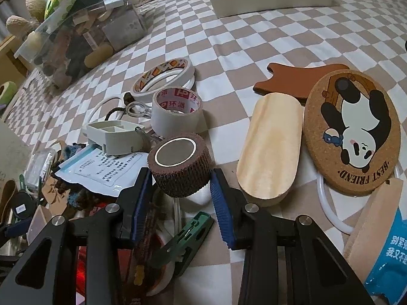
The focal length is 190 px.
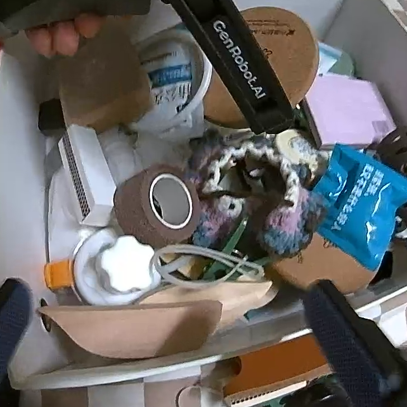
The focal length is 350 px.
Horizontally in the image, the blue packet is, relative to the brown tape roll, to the right.
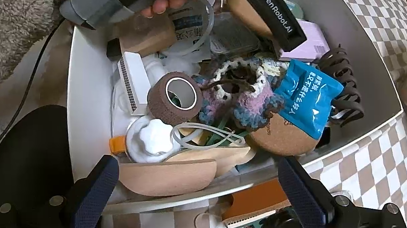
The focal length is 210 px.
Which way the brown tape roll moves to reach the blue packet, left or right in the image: right.
